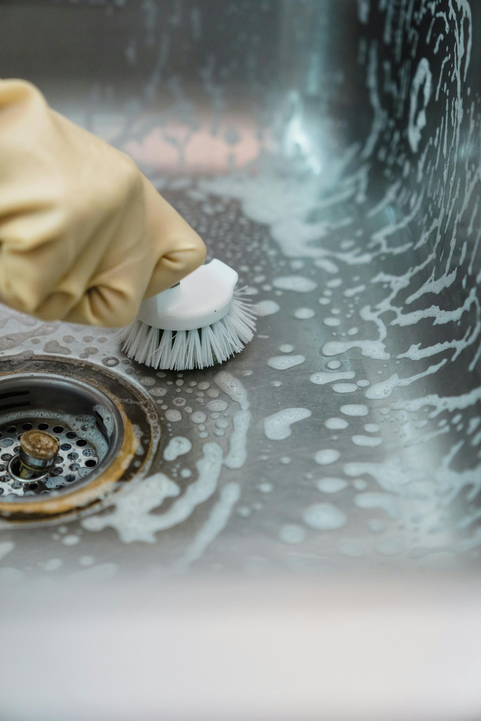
The brush bristle edge length, in cm?
Answer:
6.7 cm
Jaw opening for the drain stopper post, in cm?
Answer:
1.7 cm
What's the camera depth reading for the scrub brush, in cm?
Answer:
52.9 cm
